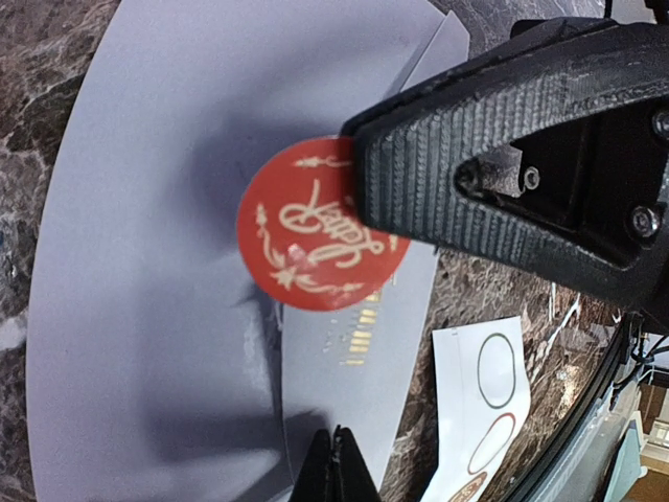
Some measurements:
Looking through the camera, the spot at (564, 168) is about 2.8 inches away.
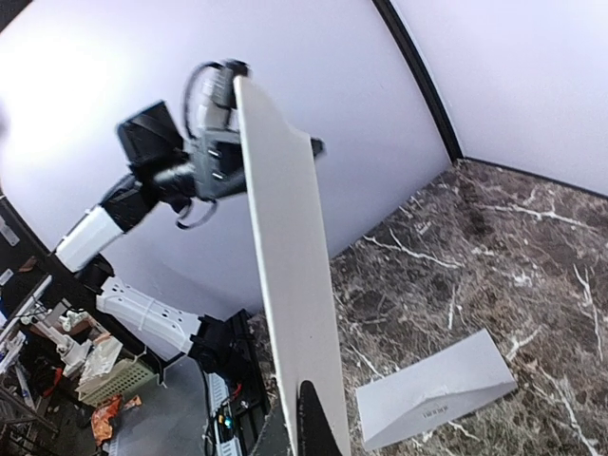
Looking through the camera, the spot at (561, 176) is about 20.3 inches away.
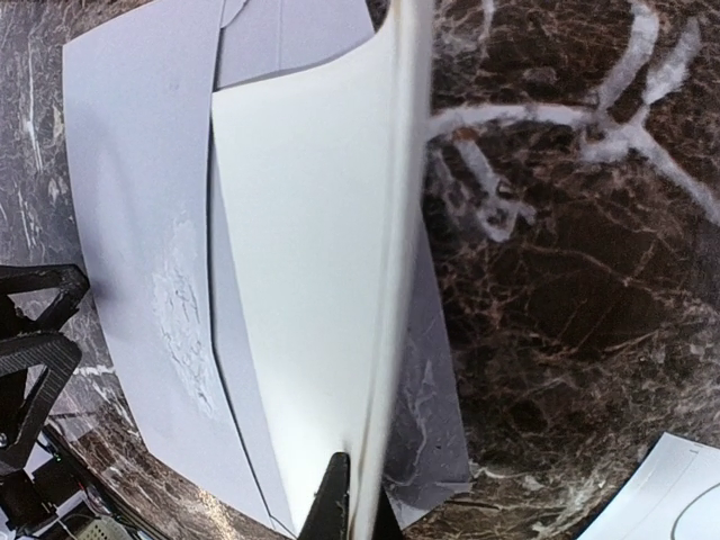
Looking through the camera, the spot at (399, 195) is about 2.9 inches away.
